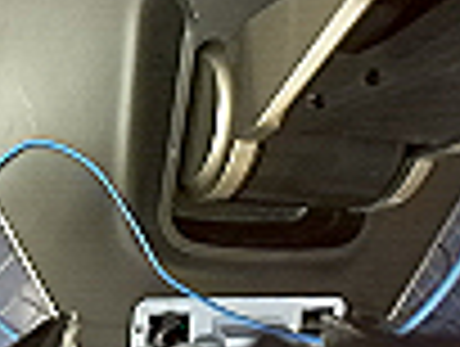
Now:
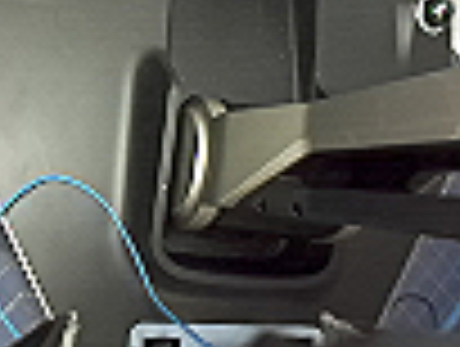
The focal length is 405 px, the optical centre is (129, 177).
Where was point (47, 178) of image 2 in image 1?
[32, 143]
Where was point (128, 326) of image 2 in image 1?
[133, 304]
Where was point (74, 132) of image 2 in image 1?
[66, 85]
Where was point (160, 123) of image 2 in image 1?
[172, 73]
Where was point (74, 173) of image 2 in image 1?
[65, 136]
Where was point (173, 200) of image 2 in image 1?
[186, 170]
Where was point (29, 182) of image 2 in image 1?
[10, 148]
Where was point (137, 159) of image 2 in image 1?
[143, 118]
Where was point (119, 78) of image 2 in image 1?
[121, 15]
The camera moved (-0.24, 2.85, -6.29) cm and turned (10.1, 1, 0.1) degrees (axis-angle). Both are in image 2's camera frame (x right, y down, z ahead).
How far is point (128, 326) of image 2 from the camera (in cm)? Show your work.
In image 1: (133, 304)
Lens distortion: small
Corrected for the turn = (133, 304) rotated by (-10.1, -1, -0.1) degrees = (126, 388)
Disparity in y = 388 - 326 = 62 px
Pixels from centre = 388 - 177 = 211 px
Depth = (focal length × move down - pixels from centre × move ahead) / disparity = (405 × 2.85 - 211 × (-6.29)) / 62 = (1154.25 - (-1327.19)) / 62 = 2481.44 / 62 = 40.0 cm
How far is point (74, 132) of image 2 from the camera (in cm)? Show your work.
In image 1: (66, 85)
Lens distortion: small
Corrected for the turn = (66, 85) rotated by (-10.1, -1, -0.1) degrees = (60, 158)
Disparity in y = 158 - 132 = 26 px
Pixels from centre = 158 - 177 = -19 px
Depth = (focal length × move down - pixels from centre × move ahead) / disparity = (405 × 2.85 - (-19) × (-6.29)) / 26 = (1154.25 - 119.51) / 26 = 1034.74 / 26 = 39.8 cm
